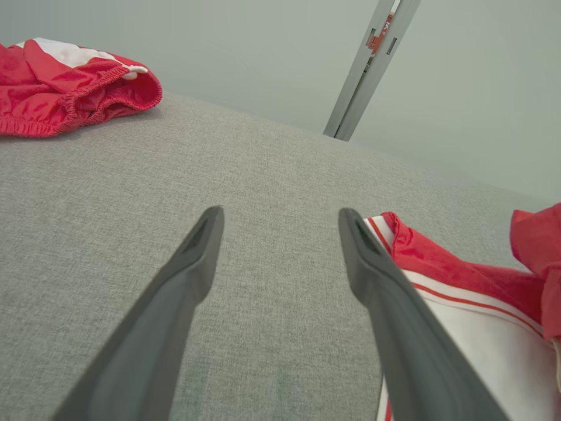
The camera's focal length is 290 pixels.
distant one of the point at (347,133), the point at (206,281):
the point at (347,133)
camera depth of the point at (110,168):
9.4 inches
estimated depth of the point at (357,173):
14.1 inches
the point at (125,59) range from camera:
12.5 inches
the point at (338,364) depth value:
7.1 inches
